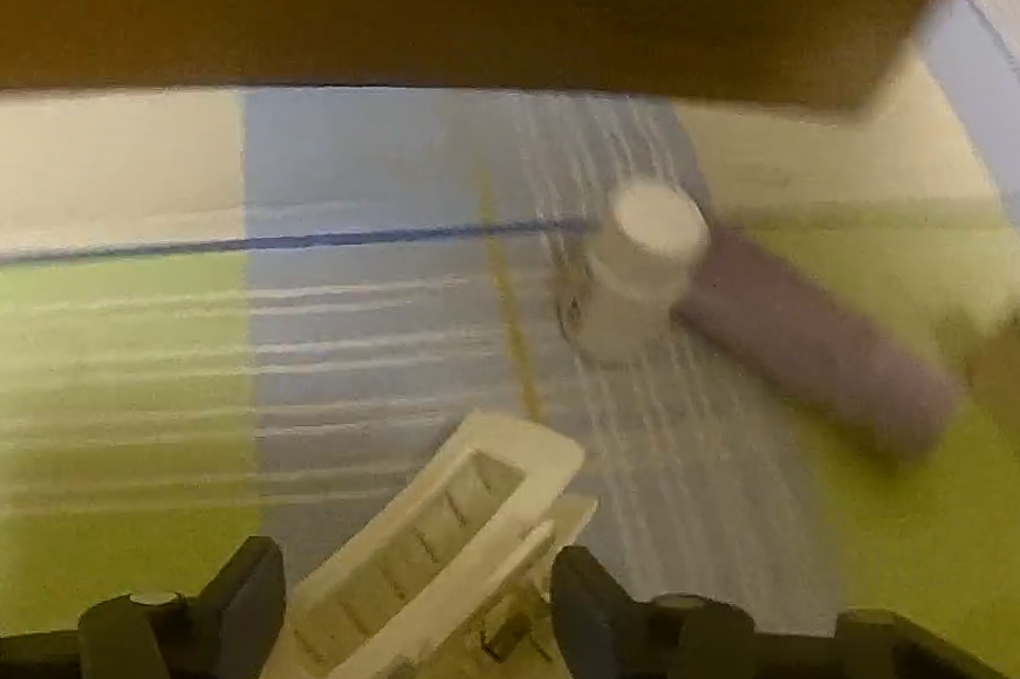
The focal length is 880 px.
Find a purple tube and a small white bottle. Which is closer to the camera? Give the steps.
Purple tube: at (759, 308), depth ~ 23.9 cm
Small white bottle: at (635, 271), depth ~ 20.8 cm
Comparison: 20.8 < 23.9
Answer: small white bottle
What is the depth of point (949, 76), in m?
0.342
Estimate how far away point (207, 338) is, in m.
0.230
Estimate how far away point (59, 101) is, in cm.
26.2
